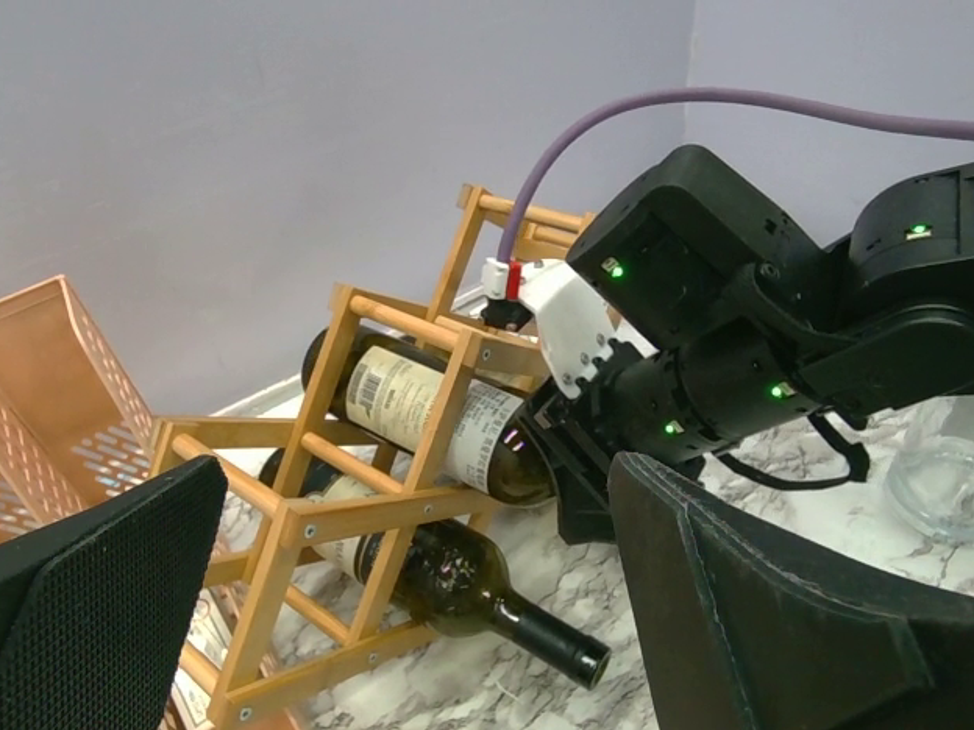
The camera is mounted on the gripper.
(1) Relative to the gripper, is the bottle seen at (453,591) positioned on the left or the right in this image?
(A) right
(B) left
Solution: (A) right
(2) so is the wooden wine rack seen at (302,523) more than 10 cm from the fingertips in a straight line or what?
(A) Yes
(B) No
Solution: (A) Yes
